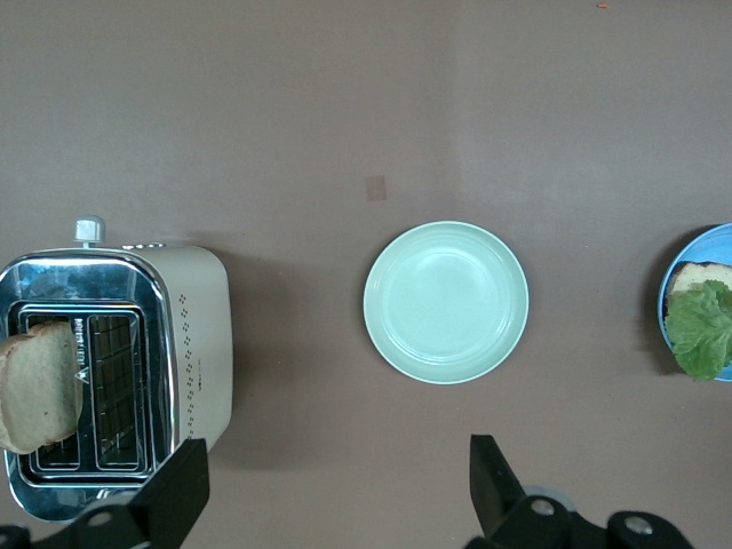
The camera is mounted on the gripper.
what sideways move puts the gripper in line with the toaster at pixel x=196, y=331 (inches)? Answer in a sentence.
Measured left/right from the fingertips, the toaster at pixel x=196, y=331 sits 6.3in to the left.

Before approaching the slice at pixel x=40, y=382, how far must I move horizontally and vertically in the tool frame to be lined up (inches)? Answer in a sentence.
The sideways and vertical offset from the gripper's axis to the slice at pixel x=40, y=382 is 10.5in to the left and 1.7in down.

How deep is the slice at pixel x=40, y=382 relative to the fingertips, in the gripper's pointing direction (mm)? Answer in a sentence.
The approach depth from the fingertips to the slice at pixel x=40, y=382 is about 201mm.

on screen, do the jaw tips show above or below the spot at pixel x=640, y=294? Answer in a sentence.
The jaw tips appear below the spot at pixel x=640, y=294 in the picture.

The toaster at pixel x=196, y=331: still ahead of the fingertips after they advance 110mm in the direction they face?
yes

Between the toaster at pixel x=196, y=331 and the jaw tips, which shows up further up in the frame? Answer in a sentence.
In the frame, the toaster at pixel x=196, y=331 appears further up.

